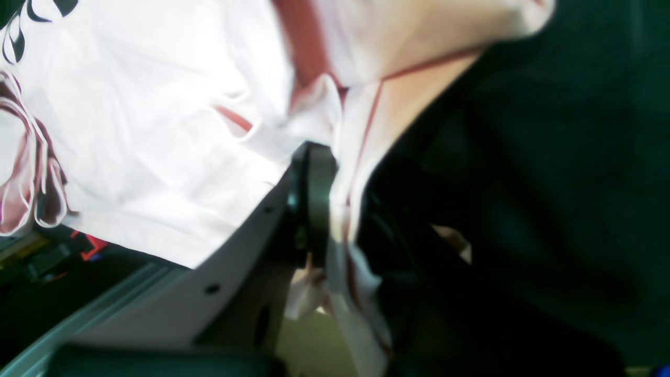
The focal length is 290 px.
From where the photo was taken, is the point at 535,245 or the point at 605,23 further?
the point at 535,245

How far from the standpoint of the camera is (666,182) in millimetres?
83

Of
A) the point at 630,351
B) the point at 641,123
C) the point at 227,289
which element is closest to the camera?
the point at 227,289

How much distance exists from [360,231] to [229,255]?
40 mm

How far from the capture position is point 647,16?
0.229 feet

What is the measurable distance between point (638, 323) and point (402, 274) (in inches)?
4.28

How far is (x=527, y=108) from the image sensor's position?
0.089m

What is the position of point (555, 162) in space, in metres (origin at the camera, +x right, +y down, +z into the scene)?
(0.071, -0.009, 0.093)

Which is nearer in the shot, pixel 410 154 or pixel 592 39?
pixel 592 39

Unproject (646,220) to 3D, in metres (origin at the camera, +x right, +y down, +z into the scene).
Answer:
(0.098, 0.010, 0.089)

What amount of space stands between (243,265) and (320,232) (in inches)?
1.32

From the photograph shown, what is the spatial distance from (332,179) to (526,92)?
0.065m

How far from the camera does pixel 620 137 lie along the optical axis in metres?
0.083

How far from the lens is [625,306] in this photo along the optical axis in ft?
0.342

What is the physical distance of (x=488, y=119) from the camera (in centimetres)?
9.5

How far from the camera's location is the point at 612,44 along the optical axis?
0.075 meters

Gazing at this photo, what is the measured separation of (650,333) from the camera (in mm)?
105

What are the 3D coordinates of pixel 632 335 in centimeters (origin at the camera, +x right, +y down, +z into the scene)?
(11.4, 5.6, 10.8)

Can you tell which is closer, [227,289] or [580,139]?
[227,289]

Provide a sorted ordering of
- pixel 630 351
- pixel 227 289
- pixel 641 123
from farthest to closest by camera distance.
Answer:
pixel 630 351
pixel 641 123
pixel 227 289

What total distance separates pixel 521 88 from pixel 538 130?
0.048 ft

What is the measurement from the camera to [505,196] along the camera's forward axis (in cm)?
10.4
